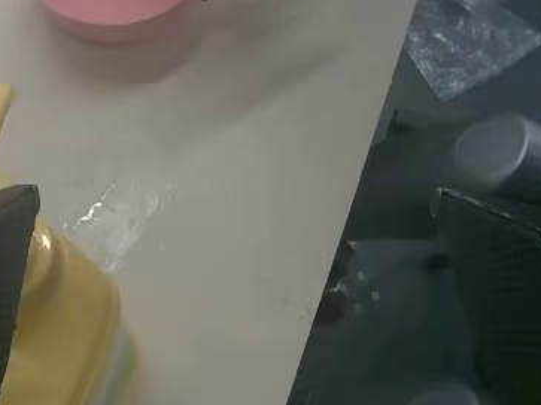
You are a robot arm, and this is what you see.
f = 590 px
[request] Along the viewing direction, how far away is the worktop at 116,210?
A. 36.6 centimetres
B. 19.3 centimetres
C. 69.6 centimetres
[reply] A
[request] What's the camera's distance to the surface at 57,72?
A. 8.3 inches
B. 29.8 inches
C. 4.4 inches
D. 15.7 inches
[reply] D
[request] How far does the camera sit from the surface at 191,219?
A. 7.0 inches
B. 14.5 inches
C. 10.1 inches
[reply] B
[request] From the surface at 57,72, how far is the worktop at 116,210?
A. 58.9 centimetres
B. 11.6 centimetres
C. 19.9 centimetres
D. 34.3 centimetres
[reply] B
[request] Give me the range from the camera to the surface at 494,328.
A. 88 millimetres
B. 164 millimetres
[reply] A
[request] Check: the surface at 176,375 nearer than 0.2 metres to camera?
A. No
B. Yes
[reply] A
